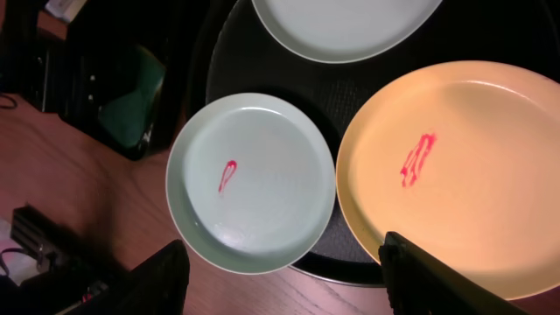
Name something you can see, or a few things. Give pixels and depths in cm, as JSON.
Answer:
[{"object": "smeared yellow plate", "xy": [463, 166], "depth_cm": 23.2}]

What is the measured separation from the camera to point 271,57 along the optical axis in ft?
0.990

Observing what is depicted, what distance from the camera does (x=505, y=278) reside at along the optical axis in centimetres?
21.4

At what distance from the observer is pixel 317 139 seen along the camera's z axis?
0.908 feet

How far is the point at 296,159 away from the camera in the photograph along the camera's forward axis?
0.950 feet

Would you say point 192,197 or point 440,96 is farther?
point 192,197

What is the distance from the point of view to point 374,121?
257 millimetres

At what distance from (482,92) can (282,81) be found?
17.7 cm

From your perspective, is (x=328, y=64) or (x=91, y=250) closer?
(x=328, y=64)

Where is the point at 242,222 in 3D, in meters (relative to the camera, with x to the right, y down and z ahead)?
(-0.038, 0.072, 0.309)

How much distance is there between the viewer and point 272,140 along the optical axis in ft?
0.980

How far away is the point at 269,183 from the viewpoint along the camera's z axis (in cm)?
29.9

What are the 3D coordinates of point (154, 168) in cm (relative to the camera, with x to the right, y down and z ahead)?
(-16.7, 1.6, 38.4)

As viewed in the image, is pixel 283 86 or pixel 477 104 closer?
pixel 477 104

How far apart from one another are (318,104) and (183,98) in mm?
164

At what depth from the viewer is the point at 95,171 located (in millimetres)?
435

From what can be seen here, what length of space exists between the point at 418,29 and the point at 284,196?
0.645ft

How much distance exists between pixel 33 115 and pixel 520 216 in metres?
0.678
